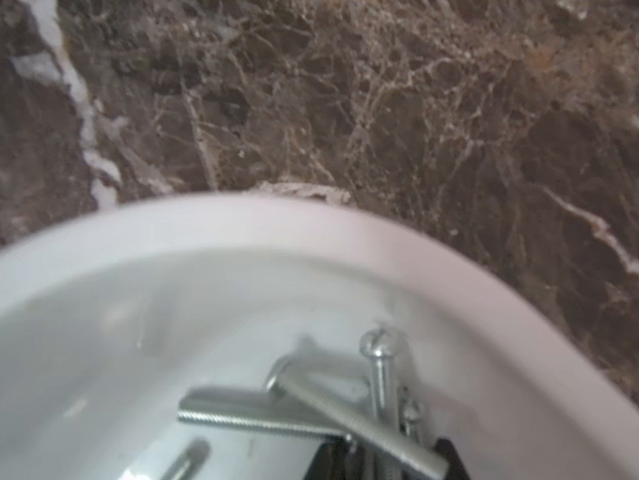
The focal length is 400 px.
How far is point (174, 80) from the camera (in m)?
0.111
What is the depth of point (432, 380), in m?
0.101
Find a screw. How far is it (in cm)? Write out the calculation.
Pixel: (421, 461)
Edges: (273, 371), (445, 476)
Apparent size = √((445 - 273)² + (476 - 371)²) = 202 px
Actual size ≈ 4.6 cm
Depth = focal length × actual size / apparent size = 400 × 4.6 / 202 = 9.1 cm
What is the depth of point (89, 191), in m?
0.105
